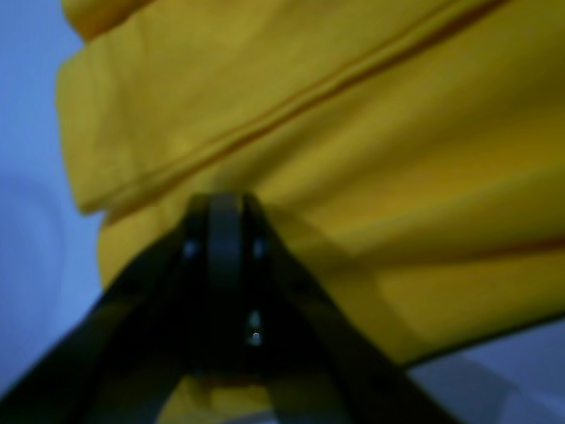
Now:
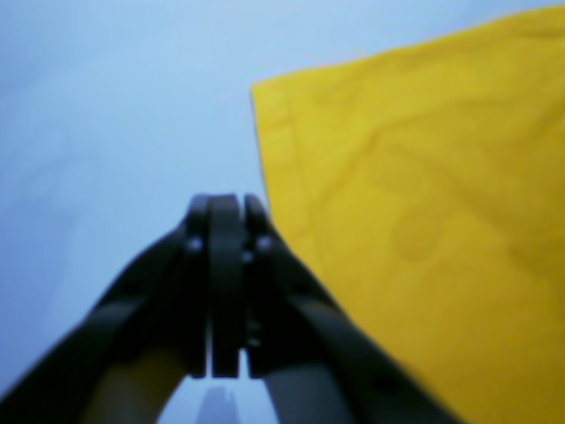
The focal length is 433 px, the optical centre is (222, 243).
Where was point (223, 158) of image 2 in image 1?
out of view
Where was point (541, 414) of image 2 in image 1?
out of view
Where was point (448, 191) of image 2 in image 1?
out of view
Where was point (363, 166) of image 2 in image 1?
out of view
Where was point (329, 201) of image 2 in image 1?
out of view
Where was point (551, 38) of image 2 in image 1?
out of view
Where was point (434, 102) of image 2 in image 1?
out of view
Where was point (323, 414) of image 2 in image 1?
on the gripper
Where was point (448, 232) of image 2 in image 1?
out of view
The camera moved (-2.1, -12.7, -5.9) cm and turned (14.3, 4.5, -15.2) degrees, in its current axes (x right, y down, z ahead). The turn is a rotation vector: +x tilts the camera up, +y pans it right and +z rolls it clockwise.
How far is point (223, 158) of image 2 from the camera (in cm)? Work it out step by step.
Same point in image 1: out of view, so can't triangulate
Estimated depth ≈ 25.8 cm
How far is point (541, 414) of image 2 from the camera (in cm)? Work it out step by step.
Same point in image 1: out of view, so can't triangulate
Estimated depth ≈ 16.1 cm
